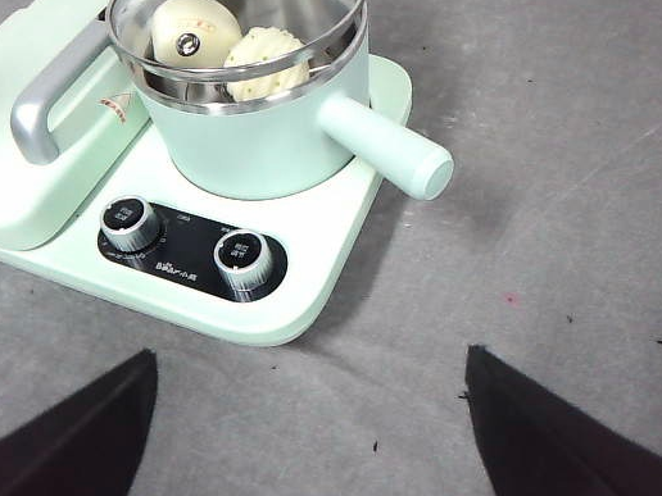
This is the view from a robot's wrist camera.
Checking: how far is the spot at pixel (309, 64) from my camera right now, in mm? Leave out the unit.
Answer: 323
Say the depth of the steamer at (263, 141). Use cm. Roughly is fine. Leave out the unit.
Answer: 34
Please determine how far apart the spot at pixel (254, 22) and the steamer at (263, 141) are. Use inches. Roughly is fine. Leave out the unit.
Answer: 4
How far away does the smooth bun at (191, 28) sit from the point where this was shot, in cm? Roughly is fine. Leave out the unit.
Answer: 36
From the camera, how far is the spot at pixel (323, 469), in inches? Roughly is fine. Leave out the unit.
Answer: 13
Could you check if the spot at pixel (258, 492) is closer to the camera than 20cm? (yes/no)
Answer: No
